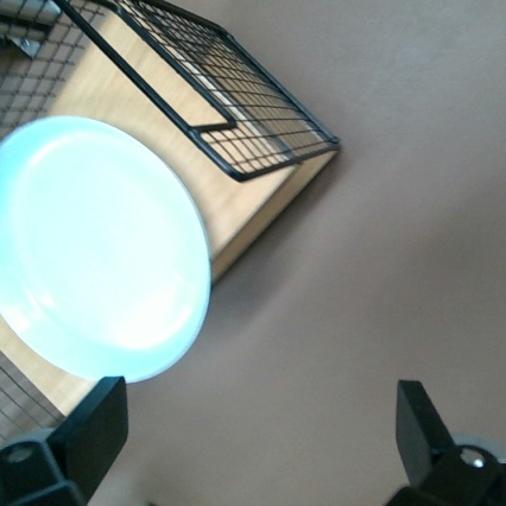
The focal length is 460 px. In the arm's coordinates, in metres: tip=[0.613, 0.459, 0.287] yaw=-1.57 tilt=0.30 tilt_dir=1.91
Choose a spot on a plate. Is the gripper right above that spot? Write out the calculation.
Plate: pixel (88, 233)
Spot straight below the gripper: (368, 221)
Error right in the image ≈ -0.177 m
Error up in the image ≈ 0.018 m, after correcting for the viewing angle (in raw pixels, the point is below the landing spot)
Image right, in the arm's axes = (cos(yaw), sin(yaw)) = (cos(-1.57), sin(-1.57)) = (0.001, -1.000)
Image up, in the arm's axes = (-sin(yaw), cos(yaw)) = (1.000, 0.001)
Move = error right * image right + error up * image up = -0.177 * (0.001, -1.000) + 0.018 * (1.000, 0.001) = (0.018, 0.177) m
New position = tip + move = (0.613, 0.459) + (0.018, 0.177) = (0.631, 0.636) m
Length of the move = sqrt(0.018^2 + 0.177^2) = 0.178 m
Lined up (within 0.02 m)? 0.178 >= 0.02, so no
